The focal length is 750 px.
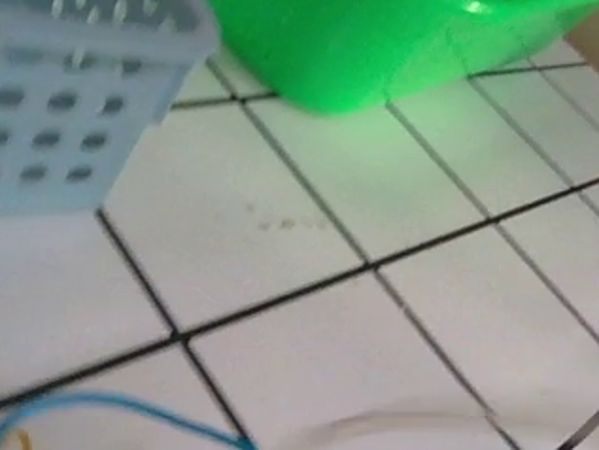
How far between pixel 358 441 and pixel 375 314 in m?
0.059

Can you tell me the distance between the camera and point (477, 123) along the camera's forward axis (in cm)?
44.5

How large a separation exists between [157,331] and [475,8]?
168 mm

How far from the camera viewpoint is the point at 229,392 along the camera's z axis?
233 millimetres

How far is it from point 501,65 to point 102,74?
366 mm

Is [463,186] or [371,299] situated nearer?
[371,299]

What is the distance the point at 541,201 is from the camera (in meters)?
0.420

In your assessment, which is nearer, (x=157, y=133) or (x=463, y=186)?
(x=157, y=133)

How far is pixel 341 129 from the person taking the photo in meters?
0.367

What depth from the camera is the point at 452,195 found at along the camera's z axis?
377mm

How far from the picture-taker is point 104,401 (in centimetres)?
20.9

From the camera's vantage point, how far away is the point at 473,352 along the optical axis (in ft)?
0.995

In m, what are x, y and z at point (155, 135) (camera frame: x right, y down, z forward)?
(-0.057, -0.036, 0.297)

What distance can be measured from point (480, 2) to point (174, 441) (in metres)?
0.194

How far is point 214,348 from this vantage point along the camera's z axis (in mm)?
241

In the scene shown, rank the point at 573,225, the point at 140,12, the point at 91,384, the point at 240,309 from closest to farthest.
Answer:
the point at 91,384
the point at 140,12
the point at 240,309
the point at 573,225

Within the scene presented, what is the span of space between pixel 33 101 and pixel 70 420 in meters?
0.087

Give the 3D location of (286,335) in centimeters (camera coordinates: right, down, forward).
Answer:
(-0.5, 3.8, 26.0)

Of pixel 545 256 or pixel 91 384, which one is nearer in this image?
pixel 91 384

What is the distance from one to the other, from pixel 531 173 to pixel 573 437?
0.182m

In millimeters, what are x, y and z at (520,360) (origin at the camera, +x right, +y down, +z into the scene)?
(92, 57, 315)

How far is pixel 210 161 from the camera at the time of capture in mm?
303

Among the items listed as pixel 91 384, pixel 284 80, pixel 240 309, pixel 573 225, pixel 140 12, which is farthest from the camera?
pixel 573 225
